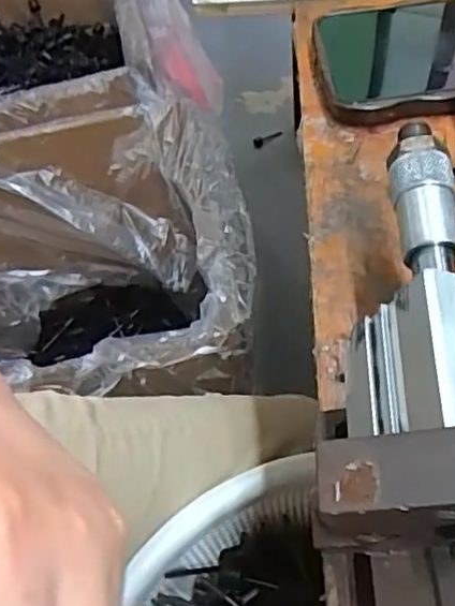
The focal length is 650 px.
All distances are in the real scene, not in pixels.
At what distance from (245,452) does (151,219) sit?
1.336 ft

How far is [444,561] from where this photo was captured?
0.21 metres

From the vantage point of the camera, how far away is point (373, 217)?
12.59 inches

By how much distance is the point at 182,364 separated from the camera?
0.58 metres

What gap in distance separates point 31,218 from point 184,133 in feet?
0.74

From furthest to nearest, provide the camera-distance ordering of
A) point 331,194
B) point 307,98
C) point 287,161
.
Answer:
point 287,161
point 307,98
point 331,194

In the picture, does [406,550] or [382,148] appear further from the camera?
[382,148]

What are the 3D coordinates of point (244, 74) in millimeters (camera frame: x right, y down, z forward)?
(38, -471, 1359)

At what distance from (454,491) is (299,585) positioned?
318mm

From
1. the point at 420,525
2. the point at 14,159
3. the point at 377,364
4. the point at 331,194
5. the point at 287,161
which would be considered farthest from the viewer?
the point at 287,161

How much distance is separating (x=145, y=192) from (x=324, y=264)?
51.9cm

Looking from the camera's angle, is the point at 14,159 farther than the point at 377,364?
Yes

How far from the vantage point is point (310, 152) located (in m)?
0.35

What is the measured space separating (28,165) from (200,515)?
0.49m

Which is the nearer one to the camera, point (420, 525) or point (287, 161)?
point (420, 525)

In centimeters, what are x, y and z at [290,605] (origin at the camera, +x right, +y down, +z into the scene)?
(4.3, 20.2, 42.7)

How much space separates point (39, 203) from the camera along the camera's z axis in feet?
2.53

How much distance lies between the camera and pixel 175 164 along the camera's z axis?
724 mm

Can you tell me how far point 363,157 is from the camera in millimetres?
341

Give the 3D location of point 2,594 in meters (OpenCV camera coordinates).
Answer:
(-0.038, 0.050, 0.112)

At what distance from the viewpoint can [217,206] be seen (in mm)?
660

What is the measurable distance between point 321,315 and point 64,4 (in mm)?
893

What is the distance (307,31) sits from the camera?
39.7cm
